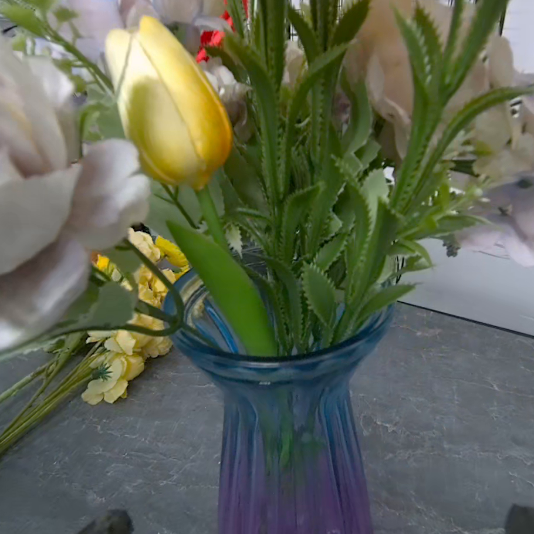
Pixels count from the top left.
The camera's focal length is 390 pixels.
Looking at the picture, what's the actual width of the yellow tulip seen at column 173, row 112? 0.028 m
